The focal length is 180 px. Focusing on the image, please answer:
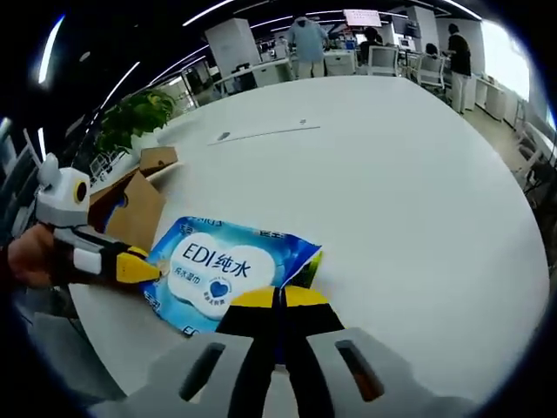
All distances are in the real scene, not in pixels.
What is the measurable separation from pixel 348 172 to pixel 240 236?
0.560 ft

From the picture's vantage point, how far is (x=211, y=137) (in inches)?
18.96

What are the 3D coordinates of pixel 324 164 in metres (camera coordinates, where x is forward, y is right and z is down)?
(0.266, 0.068, -0.064)

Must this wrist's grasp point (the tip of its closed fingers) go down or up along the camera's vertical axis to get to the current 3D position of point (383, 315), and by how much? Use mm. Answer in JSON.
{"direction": "down", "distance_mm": 38}

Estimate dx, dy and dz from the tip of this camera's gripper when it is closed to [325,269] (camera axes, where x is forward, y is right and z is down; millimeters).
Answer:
(36, 32, 5)

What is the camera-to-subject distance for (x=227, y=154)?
1.218 ft

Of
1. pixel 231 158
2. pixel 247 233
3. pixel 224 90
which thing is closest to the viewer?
pixel 247 233

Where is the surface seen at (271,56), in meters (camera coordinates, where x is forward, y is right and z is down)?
(3.783, -0.202, -4.115)

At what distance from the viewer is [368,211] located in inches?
7.58

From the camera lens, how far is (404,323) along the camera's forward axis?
106 mm

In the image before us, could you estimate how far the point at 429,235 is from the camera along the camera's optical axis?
0.148 metres

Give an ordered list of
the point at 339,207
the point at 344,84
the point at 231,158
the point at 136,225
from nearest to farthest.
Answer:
1. the point at 339,207
2. the point at 136,225
3. the point at 231,158
4. the point at 344,84

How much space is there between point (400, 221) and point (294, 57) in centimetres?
277.4

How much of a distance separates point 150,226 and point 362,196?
0.335 meters

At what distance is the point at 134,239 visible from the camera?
21.5cm

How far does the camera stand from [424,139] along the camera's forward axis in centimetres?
24.9

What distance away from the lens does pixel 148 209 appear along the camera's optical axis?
0.875 ft

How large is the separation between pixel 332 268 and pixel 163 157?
39.1cm

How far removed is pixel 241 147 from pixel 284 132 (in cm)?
9.6

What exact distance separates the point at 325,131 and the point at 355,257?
258 mm

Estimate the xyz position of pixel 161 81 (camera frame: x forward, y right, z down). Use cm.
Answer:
(396.7, -381.0, -404.0)

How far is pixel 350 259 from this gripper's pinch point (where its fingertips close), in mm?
68

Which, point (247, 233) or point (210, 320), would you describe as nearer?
point (210, 320)

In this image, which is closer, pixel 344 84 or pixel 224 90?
pixel 344 84

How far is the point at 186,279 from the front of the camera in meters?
0.135

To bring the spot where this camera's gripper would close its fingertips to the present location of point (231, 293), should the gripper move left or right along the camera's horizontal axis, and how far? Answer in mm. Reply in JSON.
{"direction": "left", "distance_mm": 46}

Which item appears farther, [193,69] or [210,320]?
[193,69]
